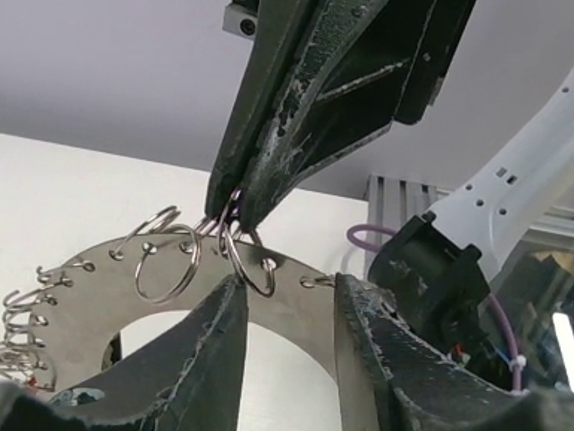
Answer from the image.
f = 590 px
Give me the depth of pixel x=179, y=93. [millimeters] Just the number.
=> 750
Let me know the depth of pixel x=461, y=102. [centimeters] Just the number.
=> 70.9
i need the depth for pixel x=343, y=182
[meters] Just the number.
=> 0.800
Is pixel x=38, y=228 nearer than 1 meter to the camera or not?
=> Yep.
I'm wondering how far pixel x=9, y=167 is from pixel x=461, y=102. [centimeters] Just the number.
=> 54.9
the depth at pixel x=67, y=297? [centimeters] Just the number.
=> 16.6
